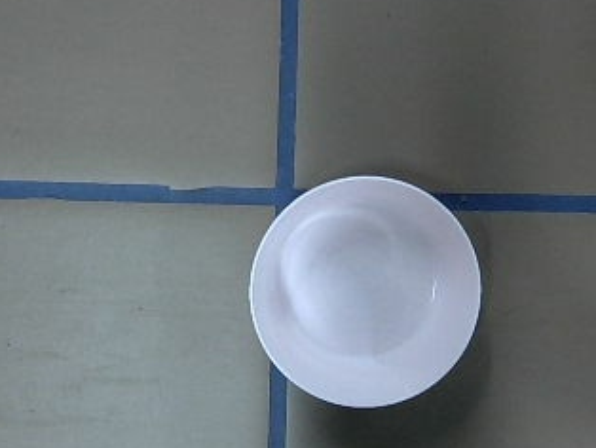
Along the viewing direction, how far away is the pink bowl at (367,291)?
It's 49.5 cm away.
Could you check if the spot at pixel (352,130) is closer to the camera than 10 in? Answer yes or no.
No.
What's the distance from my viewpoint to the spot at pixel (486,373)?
I'd say 49.9 cm.
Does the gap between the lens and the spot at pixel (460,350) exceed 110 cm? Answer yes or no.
No.
